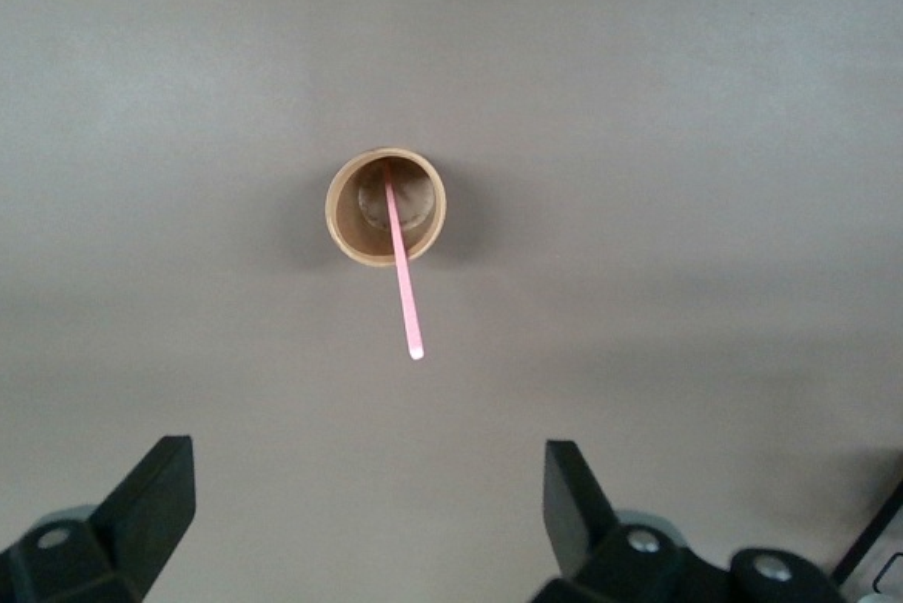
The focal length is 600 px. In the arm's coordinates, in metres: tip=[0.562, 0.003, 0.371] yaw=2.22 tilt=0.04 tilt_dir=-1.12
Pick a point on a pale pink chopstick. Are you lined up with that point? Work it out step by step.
Pale pink chopstick: pixel (415, 341)
Where the gripper would land: (413, 257)
Gap right in the picture ~ 0.006 m
Gap up in the picture ~ -0.020 m
Picture right, in the arm's axes = (cos(yaw), sin(yaw)) = (cos(2.22), sin(2.22)) = (-0.605, 0.797)
Picture up, in the arm's axes = (-sin(yaw), cos(yaw)) = (-0.797, -0.605)
Move = gap right * picture right + gap up * picture up = 0.006 * (-0.605, 0.797) + (-0.020) * (-0.797, -0.605) = (0.012, 0.017) m
Target = tip + move = (0.562, 0.003) + (0.012, 0.017) = (0.574, 0.020) m
Length of the move = sqrt(0.012**2 + 0.017**2) = 0.021 m
Lined up (within 0.02 m)? 0.021 >= 0.02, so no
